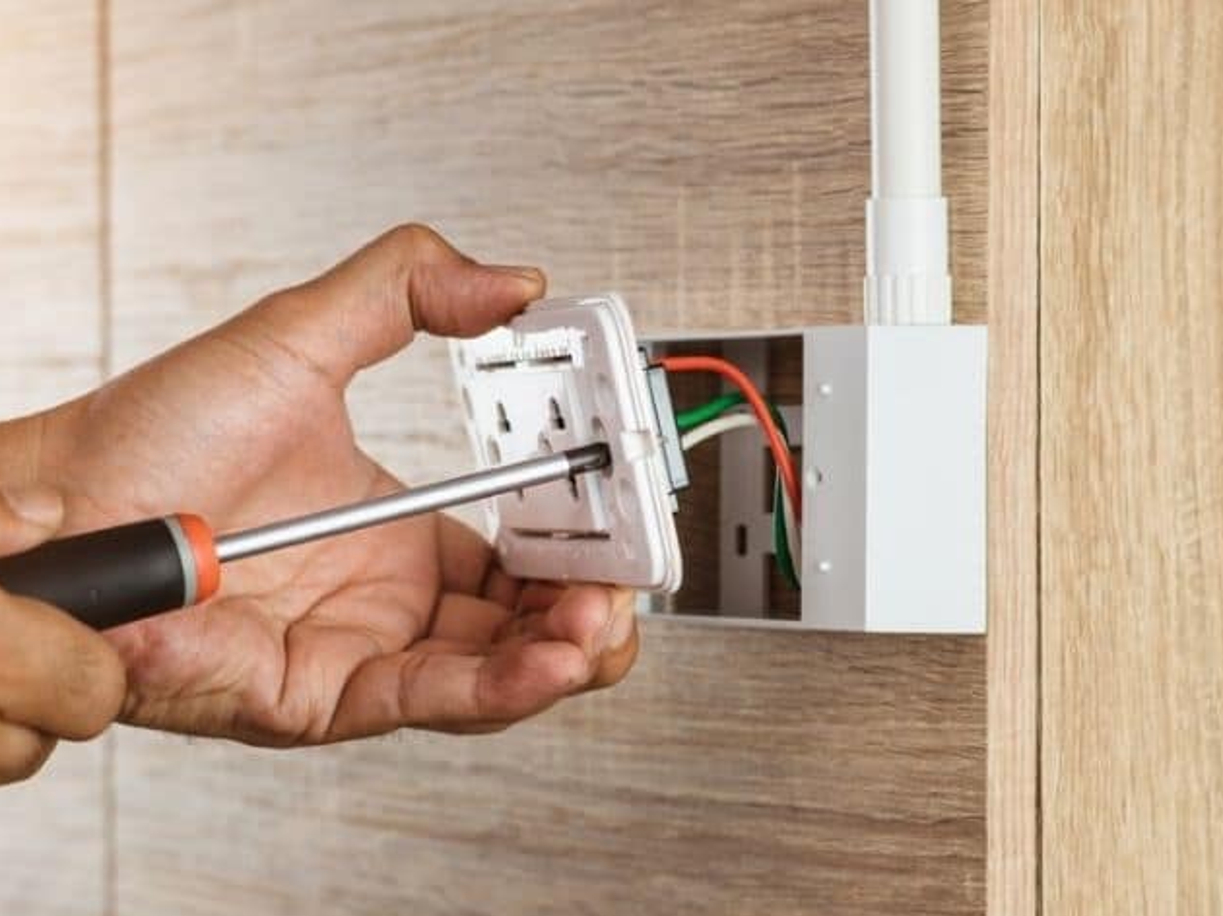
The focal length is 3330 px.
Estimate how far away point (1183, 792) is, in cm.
81.6
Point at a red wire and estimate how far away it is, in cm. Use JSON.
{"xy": [760, 416], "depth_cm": 83.8}
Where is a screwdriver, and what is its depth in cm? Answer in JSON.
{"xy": [197, 554], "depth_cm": 78.4}
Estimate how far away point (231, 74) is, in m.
1.018
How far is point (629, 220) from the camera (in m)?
0.897
